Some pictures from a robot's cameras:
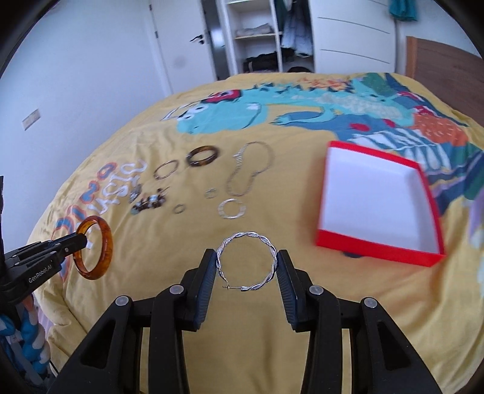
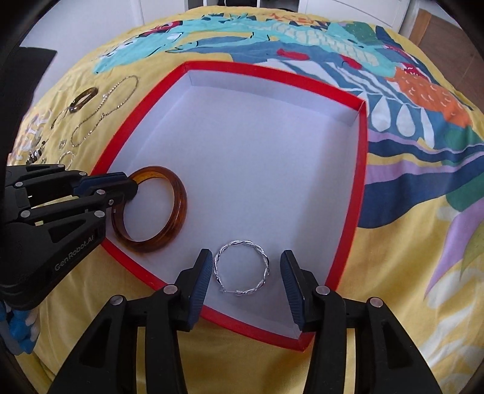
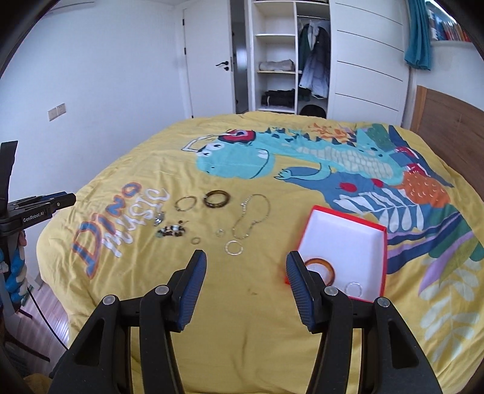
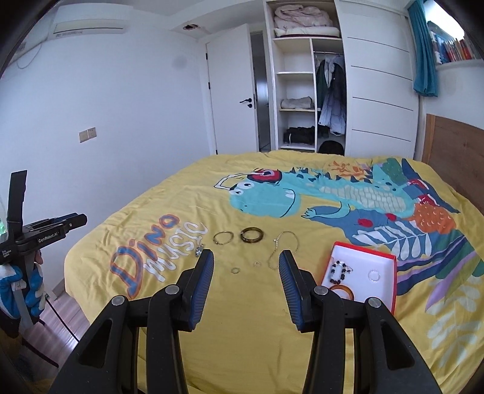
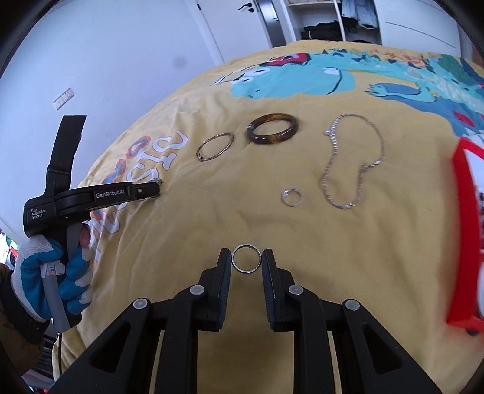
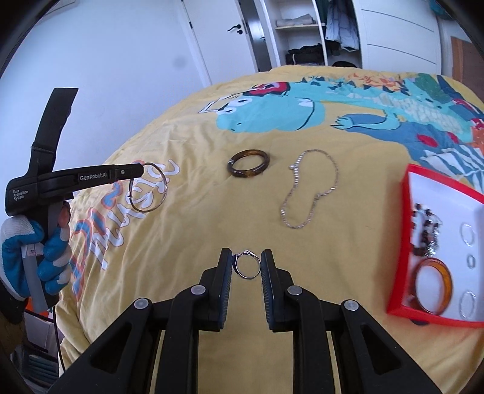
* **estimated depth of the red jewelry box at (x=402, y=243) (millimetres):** 158
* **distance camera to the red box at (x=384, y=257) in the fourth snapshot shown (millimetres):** 420
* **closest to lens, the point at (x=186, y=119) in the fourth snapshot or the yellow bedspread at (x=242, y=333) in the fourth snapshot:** yellow bedspread at (x=242, y=333) in the fourth snapshot
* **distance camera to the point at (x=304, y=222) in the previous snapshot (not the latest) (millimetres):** 156
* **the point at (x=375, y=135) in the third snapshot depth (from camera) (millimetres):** 847
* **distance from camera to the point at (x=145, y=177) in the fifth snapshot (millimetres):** 284
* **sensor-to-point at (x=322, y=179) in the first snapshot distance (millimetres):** 302
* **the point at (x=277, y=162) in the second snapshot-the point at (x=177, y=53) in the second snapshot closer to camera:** point at (x=277, y=162) in the second snapshot
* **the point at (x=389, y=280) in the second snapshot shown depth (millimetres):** 106
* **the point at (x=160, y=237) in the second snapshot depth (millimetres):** 124
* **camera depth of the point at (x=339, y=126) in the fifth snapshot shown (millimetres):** 215
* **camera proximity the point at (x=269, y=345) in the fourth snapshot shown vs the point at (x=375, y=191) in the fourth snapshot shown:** point at (x=269, y=345) in the fourth snapshot shown
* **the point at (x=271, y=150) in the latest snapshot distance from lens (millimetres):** 340
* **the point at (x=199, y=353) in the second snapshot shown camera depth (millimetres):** 99
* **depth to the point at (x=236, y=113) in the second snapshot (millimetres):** 177
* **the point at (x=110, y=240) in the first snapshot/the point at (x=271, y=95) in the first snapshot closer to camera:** point at (x=110, y=240) in the first snapshot
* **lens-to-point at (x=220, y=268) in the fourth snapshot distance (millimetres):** 505
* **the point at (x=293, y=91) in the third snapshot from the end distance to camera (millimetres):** 1808
